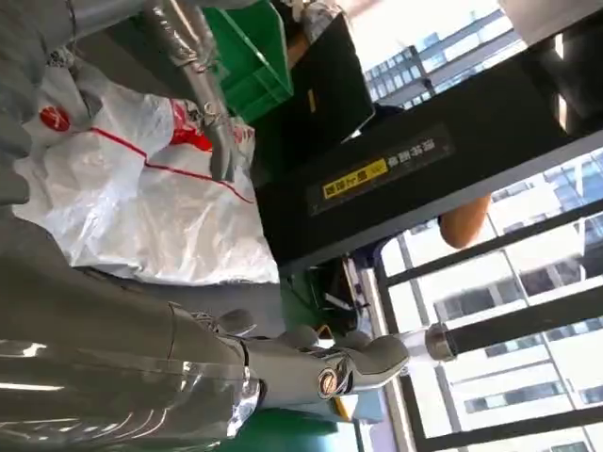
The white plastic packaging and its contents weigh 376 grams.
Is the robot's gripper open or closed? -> The gripper is open.
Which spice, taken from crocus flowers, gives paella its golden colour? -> Saffron
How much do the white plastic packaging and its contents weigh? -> They weigh 376 grams.
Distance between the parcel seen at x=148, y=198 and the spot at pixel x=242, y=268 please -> 13.5 centimetres.
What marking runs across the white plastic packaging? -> A thin red line
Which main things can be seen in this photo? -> Metallic robot parts, white plastic packaging, a green bin, a dark panel with a label, and windows
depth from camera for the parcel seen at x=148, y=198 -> 36.4 centimetres.
